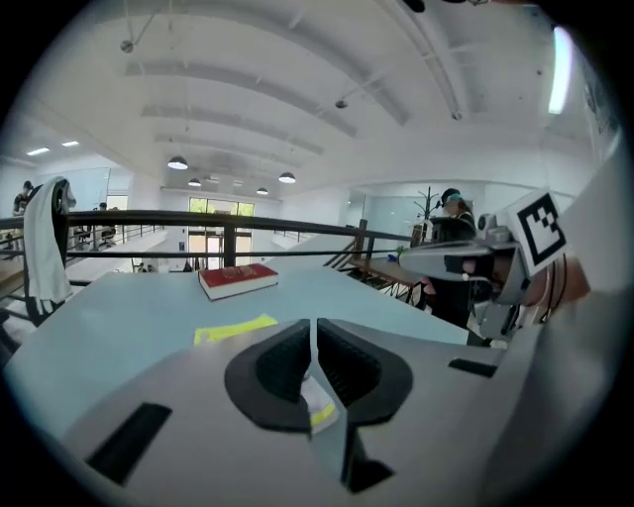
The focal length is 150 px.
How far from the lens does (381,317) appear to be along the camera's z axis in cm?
44.0

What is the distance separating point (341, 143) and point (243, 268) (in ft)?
16.374

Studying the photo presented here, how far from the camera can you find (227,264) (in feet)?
2.697

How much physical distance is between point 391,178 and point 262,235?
560.6 centimetres

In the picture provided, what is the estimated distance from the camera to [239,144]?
13.051 ft

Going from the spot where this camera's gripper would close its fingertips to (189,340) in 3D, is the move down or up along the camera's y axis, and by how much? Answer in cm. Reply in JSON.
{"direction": "down", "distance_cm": 14.5}

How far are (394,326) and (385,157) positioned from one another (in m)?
3.875

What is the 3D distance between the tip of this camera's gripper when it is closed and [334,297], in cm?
46.7

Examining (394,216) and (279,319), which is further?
(394,216)

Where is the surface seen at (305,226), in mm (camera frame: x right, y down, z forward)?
(-73, -165, 1049)

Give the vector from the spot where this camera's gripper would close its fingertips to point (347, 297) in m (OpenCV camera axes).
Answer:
(0.115, 0.136, 0.457)

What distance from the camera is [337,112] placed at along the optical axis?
2.765 m

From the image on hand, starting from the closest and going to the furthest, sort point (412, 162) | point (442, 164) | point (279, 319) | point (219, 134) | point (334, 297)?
point (279, 319) < point (334, 297) < point (442, 164) < point (412, 162) < point (219, 134)

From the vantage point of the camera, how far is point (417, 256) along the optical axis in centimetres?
15.1

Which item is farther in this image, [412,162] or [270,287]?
[412,162]

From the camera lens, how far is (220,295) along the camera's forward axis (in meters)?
0.427

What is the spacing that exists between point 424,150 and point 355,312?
3612mm

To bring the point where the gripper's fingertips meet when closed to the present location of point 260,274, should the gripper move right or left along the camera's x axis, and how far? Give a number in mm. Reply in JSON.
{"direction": "left", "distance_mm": 227}

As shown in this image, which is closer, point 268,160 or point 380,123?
point 380,123

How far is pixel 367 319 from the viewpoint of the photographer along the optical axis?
0.427 metres

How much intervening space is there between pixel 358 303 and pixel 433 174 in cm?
318.8

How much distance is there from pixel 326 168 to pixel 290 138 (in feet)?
4.955

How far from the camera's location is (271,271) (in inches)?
24.09

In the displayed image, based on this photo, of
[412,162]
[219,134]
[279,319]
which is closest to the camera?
[279,319]

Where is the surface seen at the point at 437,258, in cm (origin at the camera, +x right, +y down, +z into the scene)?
(12.6, 1.0, 13.1)

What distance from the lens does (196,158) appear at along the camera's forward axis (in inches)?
158.15

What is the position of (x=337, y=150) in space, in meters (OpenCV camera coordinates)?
(0.688, -3.214, 4.286)
